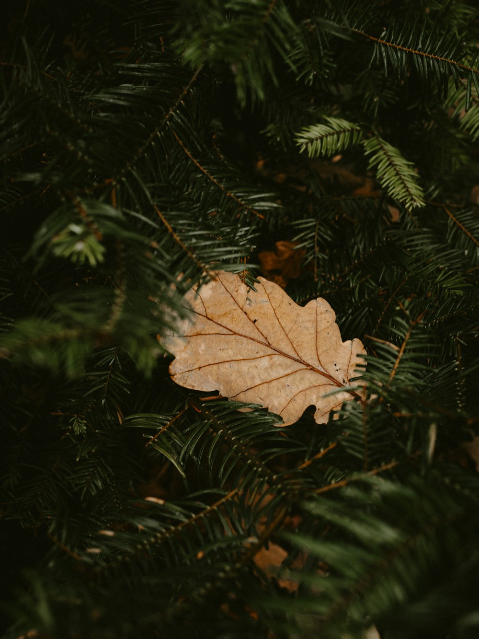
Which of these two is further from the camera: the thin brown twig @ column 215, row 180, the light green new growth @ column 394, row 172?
light green new growth
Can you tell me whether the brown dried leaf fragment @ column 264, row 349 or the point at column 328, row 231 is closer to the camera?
brown dried leaf fragment @ column 264, row 349
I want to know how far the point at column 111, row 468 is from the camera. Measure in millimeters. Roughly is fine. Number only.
259
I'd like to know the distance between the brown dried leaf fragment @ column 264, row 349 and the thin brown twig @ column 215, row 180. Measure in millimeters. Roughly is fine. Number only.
89
